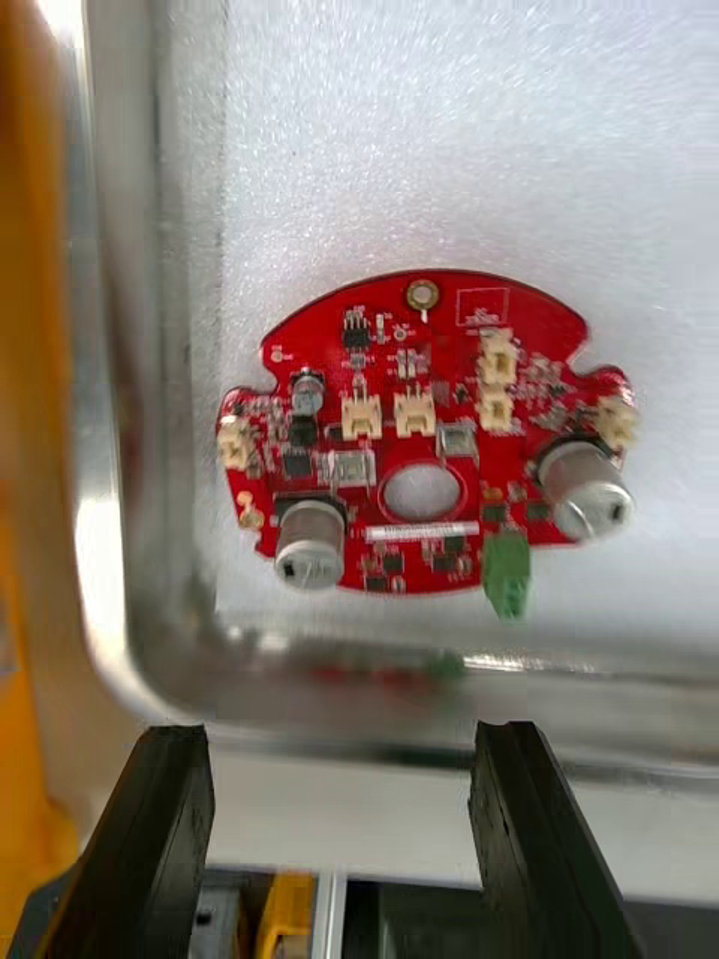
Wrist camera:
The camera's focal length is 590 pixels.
sensor-to-round red circuit board distance:
13 cm.
the metal tray z-depth:
14 cm.
the round red circuit board width across:
9 cm.
